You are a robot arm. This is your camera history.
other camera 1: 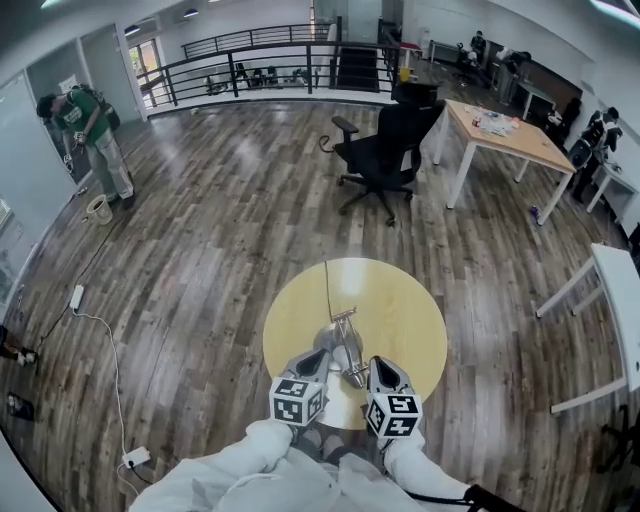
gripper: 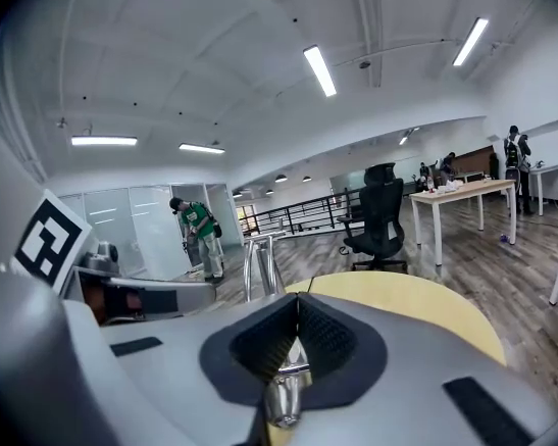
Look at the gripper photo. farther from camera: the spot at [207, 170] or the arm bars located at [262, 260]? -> the spot at [207, 170]
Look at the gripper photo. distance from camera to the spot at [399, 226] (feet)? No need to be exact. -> about 4 ft
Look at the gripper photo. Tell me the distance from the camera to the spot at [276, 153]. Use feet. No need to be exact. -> about 14 ft
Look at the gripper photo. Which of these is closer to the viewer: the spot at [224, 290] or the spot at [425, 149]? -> the spot at [224, 290]
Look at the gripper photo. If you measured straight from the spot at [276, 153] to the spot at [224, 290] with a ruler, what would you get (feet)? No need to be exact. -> about 12 ft
